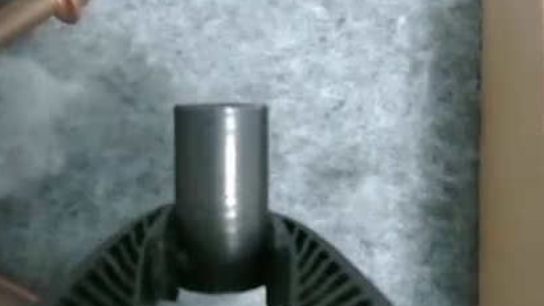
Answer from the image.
What width must the gripper clear to close on the dark sleeve at pixel (x=220, y=195)? Tell me briefly.
Looks like 0.018 m.
How long is the dark sleeve at pixel (x=220, y=195), measured along its longest visible side? Tell me briefly.
Probably 0.036 m.
Tell me the distance from the camera to the dark sleeve at pixel (x=220, y=195). Answer in a sentence.
The depth is 0.114 m.
